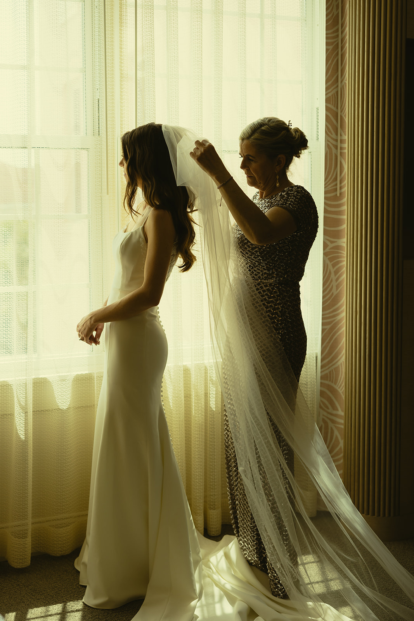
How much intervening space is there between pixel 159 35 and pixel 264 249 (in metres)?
1.13

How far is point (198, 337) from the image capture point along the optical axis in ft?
7.98

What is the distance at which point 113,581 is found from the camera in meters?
1.93

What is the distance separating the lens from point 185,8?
7.61ft

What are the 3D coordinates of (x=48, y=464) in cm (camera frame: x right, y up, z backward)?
(-69, -67, -235)

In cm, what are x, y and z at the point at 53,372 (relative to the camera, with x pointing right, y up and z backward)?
(-67, -27, -233)

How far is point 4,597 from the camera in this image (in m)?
2.02

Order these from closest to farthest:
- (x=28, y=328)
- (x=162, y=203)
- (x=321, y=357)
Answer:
(x=162, y=203), (x=28, y=328), (x=321, y=357)

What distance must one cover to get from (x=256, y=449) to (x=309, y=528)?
0.98 ft

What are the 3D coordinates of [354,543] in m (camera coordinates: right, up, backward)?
(0.47, -0.75, -1.73)

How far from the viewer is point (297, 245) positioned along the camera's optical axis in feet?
6.05

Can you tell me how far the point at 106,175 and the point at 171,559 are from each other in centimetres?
153

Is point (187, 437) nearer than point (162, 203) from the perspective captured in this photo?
No

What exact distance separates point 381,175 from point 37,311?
162cm

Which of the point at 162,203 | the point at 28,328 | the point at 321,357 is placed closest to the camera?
the point at 162,203

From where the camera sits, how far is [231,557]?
2127 mm

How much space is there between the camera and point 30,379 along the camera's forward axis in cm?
222

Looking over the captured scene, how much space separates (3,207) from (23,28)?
71 cm

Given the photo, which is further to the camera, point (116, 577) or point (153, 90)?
point (153, 90)

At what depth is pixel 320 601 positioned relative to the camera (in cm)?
169

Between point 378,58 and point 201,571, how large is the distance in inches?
89.0

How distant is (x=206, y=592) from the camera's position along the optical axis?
1.97 metres

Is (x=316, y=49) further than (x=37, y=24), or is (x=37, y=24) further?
(x=316, y=49)
